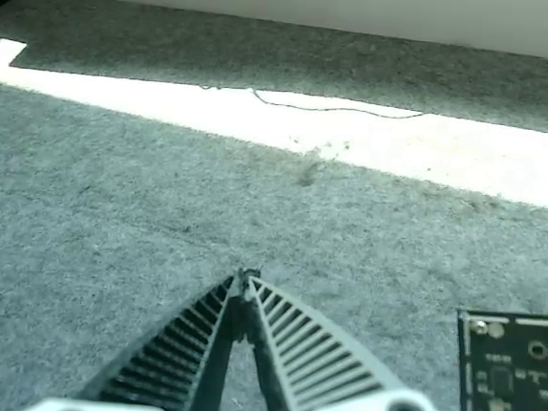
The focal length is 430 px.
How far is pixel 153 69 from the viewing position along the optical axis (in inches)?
16.53

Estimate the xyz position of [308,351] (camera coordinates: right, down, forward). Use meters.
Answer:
(0.008, 0.034, 0.099)

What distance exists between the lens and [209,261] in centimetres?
27.6

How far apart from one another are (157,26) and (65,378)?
37.8 centimetres

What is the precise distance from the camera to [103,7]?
1.654 feet

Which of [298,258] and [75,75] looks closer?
[298,258]

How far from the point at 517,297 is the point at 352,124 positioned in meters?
0.180

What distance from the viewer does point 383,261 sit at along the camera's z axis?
275mm

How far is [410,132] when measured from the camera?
357 mm

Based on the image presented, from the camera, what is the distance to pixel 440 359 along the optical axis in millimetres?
234

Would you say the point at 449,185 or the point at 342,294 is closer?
the point at 342,294

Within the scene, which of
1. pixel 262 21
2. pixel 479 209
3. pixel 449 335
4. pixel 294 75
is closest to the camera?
pixel 449 335

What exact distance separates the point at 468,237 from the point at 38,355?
0.889ft

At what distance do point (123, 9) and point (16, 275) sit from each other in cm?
35.5

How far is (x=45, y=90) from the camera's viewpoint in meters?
0.399

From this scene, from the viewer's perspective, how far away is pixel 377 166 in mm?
331

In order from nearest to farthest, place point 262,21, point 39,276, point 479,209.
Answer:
point 39,276 → point 479,209 → point 262,21

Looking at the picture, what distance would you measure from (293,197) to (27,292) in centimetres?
18.2

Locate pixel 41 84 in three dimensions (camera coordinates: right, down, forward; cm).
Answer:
(-21.8, -11.3, 40.5)

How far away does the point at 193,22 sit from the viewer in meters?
0.479

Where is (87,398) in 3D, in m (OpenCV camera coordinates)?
(-0.035, 0.036, 0.080)

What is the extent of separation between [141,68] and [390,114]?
24.1 cm

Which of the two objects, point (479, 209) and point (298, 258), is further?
point (479, 209)
